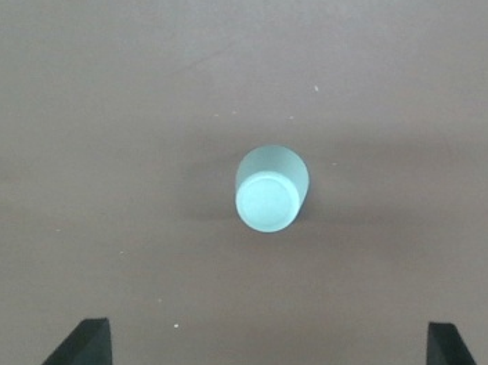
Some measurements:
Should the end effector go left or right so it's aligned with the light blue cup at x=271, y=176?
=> Left
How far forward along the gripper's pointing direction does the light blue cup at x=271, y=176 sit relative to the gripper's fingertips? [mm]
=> 308 mm
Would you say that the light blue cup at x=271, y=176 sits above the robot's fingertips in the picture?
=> Yes
